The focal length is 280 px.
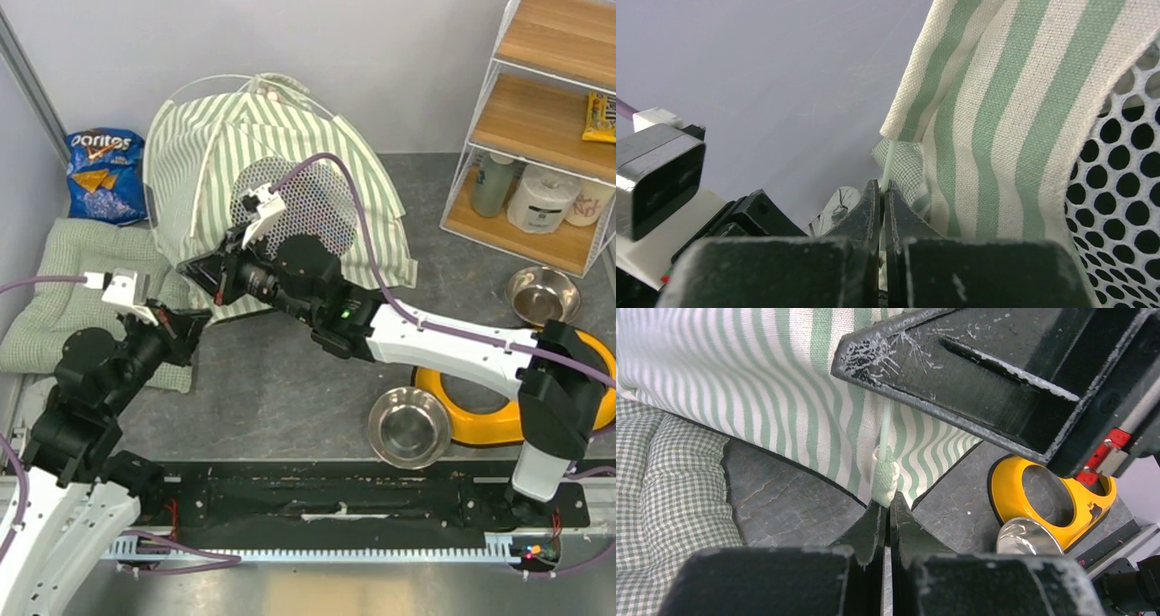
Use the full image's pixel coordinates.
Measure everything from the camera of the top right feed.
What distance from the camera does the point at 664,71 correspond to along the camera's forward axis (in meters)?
0.412

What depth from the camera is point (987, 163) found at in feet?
0.465

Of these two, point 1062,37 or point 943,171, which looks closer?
point 1062,37

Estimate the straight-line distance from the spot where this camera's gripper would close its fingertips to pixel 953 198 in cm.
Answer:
4.2

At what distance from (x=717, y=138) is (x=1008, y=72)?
1.669 ft

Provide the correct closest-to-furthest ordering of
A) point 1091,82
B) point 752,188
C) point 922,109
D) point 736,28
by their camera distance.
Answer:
point 1091,82 → point 922,109 → point 736,28 → point 752,188

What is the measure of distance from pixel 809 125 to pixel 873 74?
162mm

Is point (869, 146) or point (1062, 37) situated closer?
point (1062, 37)

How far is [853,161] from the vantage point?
0.637 m

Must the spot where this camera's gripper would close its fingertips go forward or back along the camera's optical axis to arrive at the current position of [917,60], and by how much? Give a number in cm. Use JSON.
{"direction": "back", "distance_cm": 2.8}

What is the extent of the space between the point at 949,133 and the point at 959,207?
0.045 meters

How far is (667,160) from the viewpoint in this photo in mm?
122

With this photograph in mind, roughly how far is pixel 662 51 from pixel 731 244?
50.5 centimetres

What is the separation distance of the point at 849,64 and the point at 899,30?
4.52 inches

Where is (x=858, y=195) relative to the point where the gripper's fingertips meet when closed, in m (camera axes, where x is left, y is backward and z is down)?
(0.047, -0.319, 0.052)

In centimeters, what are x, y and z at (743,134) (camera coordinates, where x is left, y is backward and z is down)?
(26.2, -50.4, -3.8)

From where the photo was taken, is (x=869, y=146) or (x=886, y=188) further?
(x=869, y=146)

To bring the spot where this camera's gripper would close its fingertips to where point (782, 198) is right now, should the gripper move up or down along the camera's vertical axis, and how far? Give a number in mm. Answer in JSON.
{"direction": "down", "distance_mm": 78}

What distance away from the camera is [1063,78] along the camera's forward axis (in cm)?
11.8

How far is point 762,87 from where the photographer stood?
1.571 ft

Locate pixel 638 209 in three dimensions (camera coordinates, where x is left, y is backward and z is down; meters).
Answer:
(0.111, -0.123, 0.025)

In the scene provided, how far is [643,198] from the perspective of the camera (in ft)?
0.396

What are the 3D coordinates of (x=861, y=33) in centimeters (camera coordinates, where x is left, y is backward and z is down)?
(4.8, -50.1, -22.1)

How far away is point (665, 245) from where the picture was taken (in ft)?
0.465

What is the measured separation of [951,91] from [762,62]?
0.416m

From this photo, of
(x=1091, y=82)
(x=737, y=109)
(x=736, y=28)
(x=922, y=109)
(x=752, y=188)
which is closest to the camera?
(x=1091, y=82)

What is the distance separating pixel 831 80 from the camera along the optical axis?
52.1 cm
